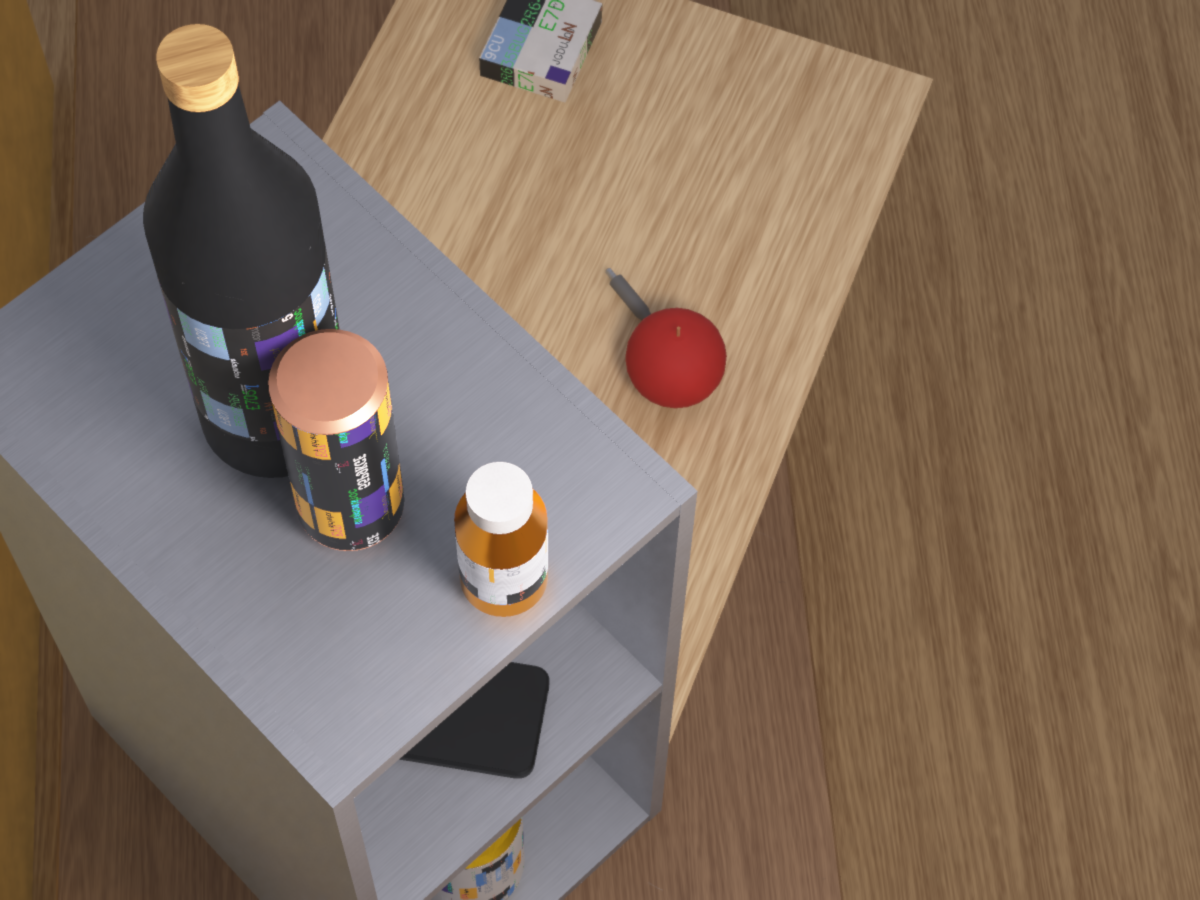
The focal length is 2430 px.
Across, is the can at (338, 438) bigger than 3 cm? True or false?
True

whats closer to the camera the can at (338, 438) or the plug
The can

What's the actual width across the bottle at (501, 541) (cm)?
4.2 cm

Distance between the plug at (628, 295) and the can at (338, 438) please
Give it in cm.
76.6 cm

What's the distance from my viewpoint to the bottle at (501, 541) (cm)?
110.8 cm

